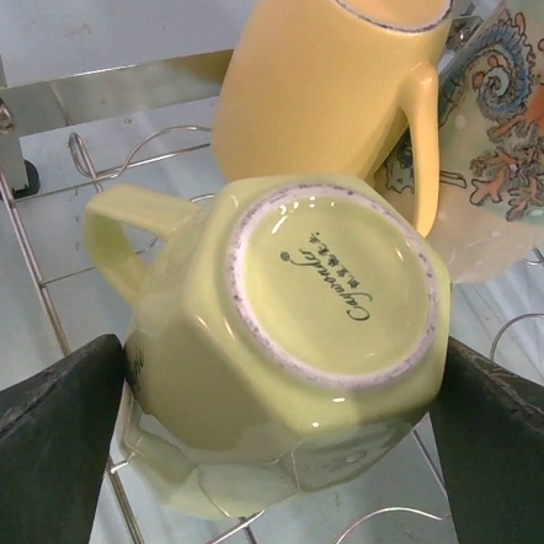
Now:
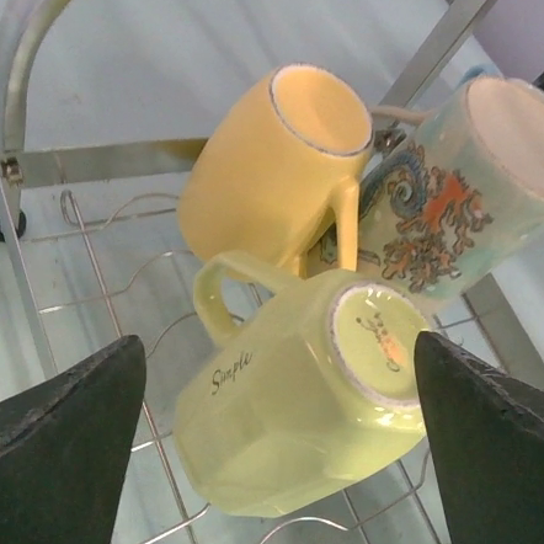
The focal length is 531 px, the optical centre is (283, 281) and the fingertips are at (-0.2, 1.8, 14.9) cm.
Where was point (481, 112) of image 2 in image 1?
out of view
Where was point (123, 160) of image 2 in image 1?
[138, 89]
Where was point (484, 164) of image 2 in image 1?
out of view
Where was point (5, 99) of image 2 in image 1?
out of view
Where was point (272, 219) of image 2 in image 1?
[326, 133]
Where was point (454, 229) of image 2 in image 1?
out of view
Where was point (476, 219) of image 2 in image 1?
out of view
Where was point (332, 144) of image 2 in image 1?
[398, 18]
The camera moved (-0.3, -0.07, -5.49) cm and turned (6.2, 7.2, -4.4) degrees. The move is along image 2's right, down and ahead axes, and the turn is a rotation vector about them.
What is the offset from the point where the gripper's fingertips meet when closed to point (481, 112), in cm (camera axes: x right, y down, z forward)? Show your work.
Same point in image 1: out of view, so can't triangulate
Estimated depth: about 23.0 cm
Right of the camera = (x - centre x) * depth / focal length = (481 - 283) * 23.0 / 531 = 8.6 cm
Down from the camera = (y - centre y) * depth / focal length = (112 - 281) * 23.0 / 531 = -7.3 cm
From the fingertips = (right, down, depth) - fingertips = (8.6, -7.3, 23.0) - (-0.2, 1.8, 14.9) = (8.8, -9.1, 8.1) cm
Between the fingers? no
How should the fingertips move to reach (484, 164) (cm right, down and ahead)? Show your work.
Same point in image 1: out of view, so can't triangulate
Estimated depth: about 21.8 cm
Right of the camera = (x - centre x) * depth / focal length = (484 - 283) * 21.8 / 531 = 8.3 cm
Down from the camera = (y - centre y) * depth / focal length = (164 - 281) * 21.8 / 531 = -4.8 cm
From the fingertips = (right, down, depth) - fingertips = (8.3, -4.8, 21.8) - (-0.2, 1.8, 14.9) = (8.5, -6.6, 6.9) cm
Between the fingers? no
